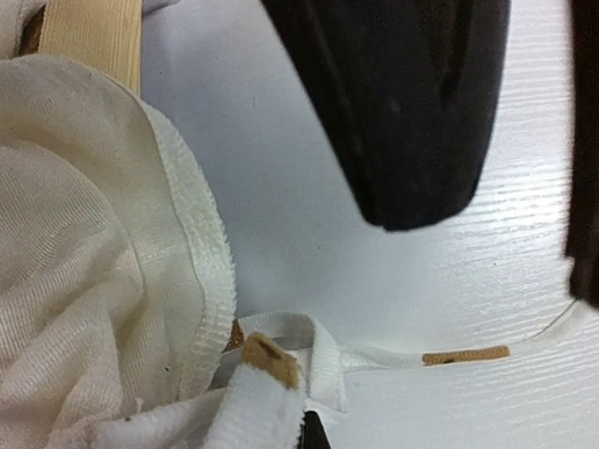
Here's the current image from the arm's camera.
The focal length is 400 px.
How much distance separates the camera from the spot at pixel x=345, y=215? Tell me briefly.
The spot at pixel x=345, y=215 sits about 0.159m away.

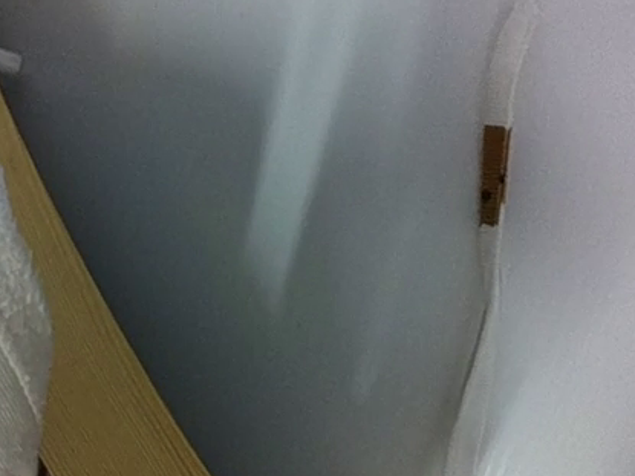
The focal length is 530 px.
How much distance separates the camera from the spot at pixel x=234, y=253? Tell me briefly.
The spot at pixel x=234, y=253 sits about 0.183m away.

